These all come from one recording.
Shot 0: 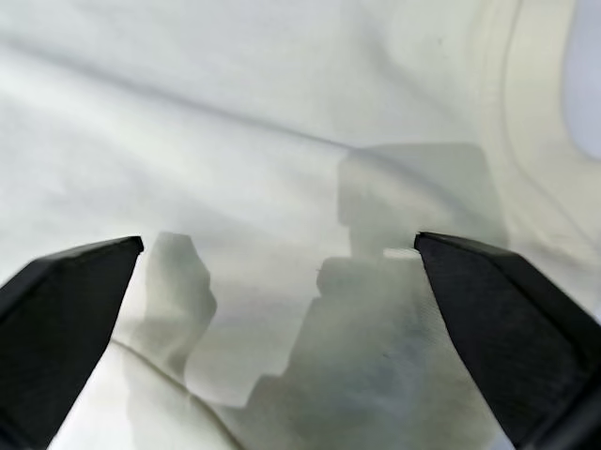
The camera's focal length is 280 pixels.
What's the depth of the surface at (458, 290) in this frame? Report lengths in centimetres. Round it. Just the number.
8

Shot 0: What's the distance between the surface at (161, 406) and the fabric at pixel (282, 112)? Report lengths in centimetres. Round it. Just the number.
12

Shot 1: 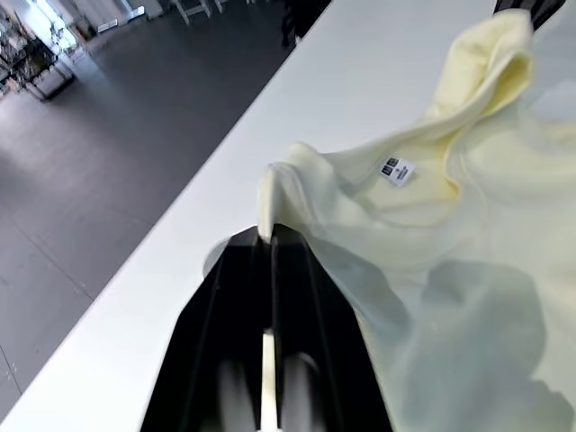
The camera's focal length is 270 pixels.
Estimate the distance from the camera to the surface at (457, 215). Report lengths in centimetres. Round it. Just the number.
19

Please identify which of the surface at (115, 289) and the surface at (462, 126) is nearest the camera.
surface at (462, 126)

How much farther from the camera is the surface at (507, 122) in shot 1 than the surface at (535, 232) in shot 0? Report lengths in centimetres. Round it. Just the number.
11

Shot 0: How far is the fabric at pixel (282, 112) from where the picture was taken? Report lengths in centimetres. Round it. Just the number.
12

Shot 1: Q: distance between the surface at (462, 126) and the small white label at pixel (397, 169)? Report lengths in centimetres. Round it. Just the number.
6

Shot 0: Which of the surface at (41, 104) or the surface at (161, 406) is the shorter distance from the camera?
surface at (161, 406)

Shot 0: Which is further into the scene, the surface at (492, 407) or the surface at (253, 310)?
surface at (253, 310)

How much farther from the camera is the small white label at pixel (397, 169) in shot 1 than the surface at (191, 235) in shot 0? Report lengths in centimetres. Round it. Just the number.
9

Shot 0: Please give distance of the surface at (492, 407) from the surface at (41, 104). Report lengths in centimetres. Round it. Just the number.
20

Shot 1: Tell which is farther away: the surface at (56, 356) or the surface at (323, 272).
surface at (56, 356)

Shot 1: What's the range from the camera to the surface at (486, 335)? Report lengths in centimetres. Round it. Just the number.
16

